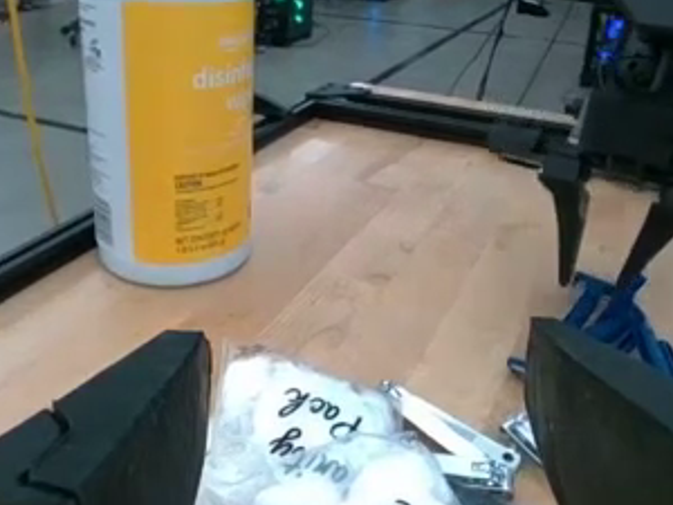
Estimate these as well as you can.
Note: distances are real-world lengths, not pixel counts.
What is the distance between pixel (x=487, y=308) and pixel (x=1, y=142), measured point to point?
They're about 2.979 meters apart.
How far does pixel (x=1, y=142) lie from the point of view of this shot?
About 2.991 meters from the camera.
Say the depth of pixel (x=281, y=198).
Its depth is about 0.629 meters.
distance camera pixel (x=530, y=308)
The depth is 0.485 meters.
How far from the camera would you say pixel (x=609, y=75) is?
Around 0.413 meters.
